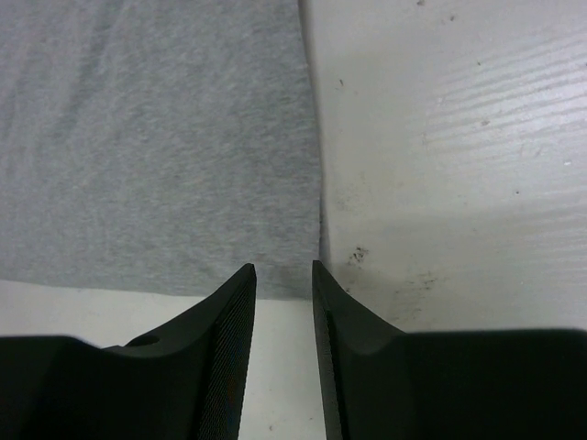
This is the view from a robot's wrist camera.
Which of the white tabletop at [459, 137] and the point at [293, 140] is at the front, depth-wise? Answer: white tabletop at [459, 137]
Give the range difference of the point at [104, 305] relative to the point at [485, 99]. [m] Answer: 0.138
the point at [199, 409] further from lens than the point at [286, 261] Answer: Nope.
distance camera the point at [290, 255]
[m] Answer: 0.187
